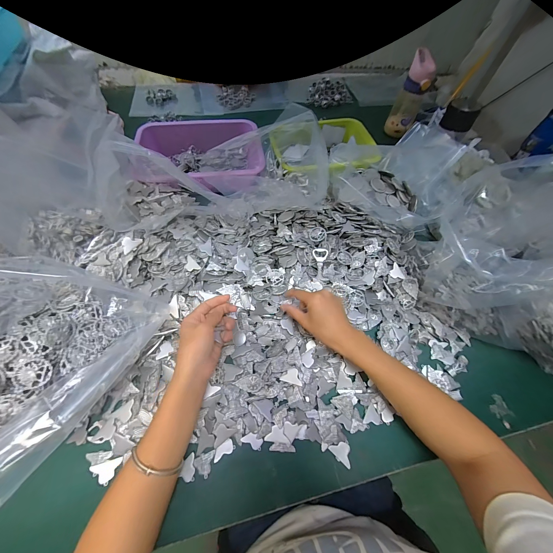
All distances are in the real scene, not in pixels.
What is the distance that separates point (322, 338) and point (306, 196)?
0.331 metres

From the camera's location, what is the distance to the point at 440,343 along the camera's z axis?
0.422 metres

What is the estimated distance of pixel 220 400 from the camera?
0.358m

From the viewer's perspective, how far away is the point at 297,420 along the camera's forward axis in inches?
13.76

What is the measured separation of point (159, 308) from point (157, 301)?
13 millimetres

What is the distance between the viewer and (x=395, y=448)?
34.6 cm

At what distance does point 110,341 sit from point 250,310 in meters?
0.210

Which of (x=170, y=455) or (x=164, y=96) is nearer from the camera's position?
(x=170, y=455)

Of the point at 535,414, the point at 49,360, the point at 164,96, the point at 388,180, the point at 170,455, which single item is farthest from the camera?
the point at 164,96

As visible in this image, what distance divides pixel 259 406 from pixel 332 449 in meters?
0.119

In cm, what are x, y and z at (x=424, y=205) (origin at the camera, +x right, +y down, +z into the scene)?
(35.9, -17.3, 57.2)

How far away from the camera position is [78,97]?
64.0 centimetres

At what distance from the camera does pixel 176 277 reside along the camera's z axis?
15.99 inches

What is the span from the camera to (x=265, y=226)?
51.1 centimetres

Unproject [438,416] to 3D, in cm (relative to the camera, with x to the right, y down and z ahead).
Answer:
(20.2, 17.5, 29.4)

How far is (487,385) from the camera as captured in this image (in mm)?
391

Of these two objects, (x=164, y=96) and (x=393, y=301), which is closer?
(x=393, y=301)

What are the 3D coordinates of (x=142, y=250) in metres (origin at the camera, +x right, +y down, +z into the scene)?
(-0.243, -0.047, 0.428)

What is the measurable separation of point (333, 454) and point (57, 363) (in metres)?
0.389

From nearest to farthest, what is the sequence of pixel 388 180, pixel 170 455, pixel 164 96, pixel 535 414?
pixel 170 455, pixel 535 414, pixel 388 180, pixel 164 96

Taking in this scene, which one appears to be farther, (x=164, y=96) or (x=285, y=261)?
(x=164, y=96)

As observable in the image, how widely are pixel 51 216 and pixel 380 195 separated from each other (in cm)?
67.1

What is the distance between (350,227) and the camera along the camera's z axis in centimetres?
48.0
